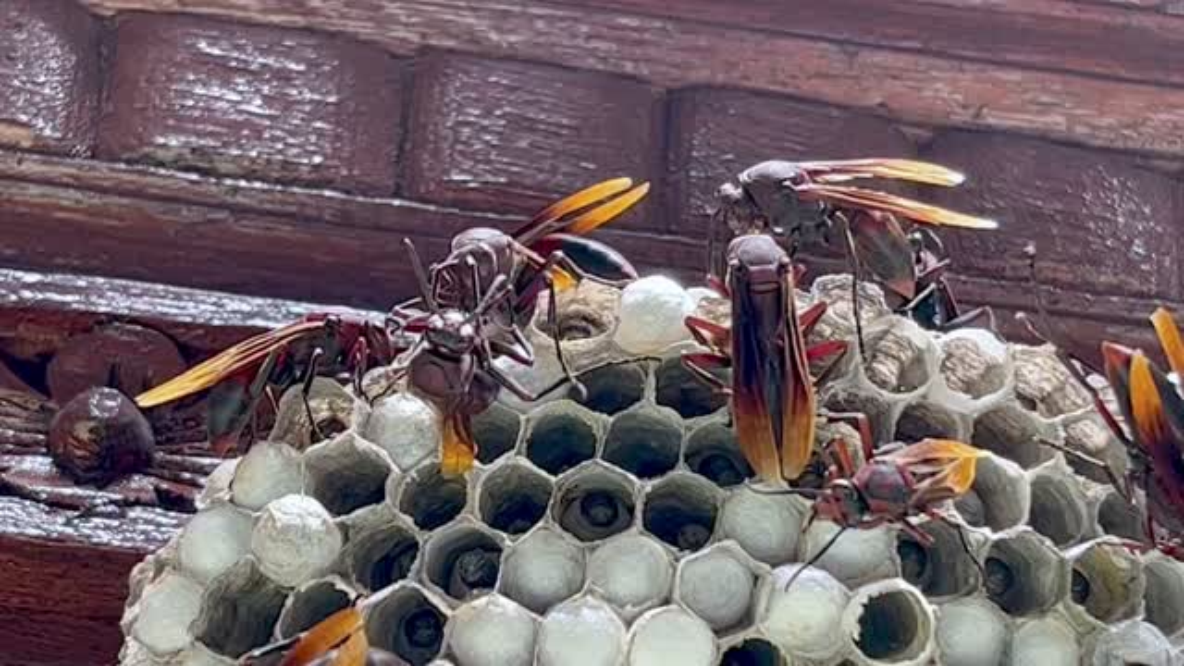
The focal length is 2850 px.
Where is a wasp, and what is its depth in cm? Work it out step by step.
Position in the image: (840, 211)
Endpoints: (718, 197), (996, 226)
Size in pixels = sqrt((996 - 718)**2 + (226 - 197)**2) = 280 px
Actual size ~ 2.6 cm
Distance = focal length * actual size / size in pixels = 2850 * 2.6 / 280 = 26.5 cm
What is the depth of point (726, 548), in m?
0.239
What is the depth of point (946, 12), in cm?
33.9
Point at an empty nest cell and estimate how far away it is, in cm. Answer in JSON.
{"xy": [515, 498], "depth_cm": 25.0}
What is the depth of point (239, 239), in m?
0.322
